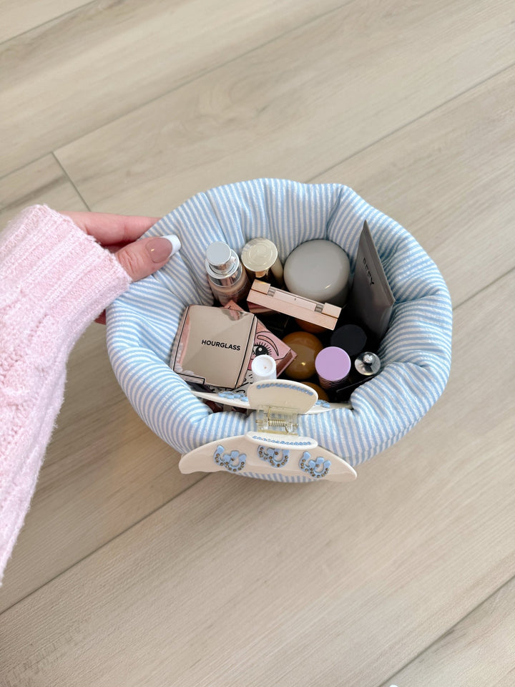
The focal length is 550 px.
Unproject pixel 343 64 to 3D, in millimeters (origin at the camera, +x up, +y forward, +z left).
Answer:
(384, 752, -119)

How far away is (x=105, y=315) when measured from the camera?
22.6 inches

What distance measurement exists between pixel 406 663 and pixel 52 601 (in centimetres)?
37

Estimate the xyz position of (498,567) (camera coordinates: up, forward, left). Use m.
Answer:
(-0.24, 0.57, -0.25)

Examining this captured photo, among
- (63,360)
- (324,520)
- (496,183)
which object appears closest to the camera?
(63,360)

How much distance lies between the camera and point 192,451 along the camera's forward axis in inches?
17.2

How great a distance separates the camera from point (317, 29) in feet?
2.51

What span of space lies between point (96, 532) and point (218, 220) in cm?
36

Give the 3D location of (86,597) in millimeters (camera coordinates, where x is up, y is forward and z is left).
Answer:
(-269, 580, 181)

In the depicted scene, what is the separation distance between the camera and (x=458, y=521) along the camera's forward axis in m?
0.59

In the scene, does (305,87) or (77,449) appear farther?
(305,87)

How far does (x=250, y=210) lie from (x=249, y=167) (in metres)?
0.23

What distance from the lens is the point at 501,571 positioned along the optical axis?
57 centimetres

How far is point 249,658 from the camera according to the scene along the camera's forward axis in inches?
22.0

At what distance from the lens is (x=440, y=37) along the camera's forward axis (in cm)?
76

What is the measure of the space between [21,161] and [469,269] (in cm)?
61

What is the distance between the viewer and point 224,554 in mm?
585

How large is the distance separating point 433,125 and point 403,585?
57 centimetres

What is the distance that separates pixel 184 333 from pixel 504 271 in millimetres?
400

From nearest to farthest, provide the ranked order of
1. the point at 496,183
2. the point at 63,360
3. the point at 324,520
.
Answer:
the point at 63,360
the point at 324,520
the point at 496,183

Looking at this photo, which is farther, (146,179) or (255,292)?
(146,179)

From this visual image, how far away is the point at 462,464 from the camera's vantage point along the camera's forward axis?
60 cm

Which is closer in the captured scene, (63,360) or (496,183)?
(63,360)
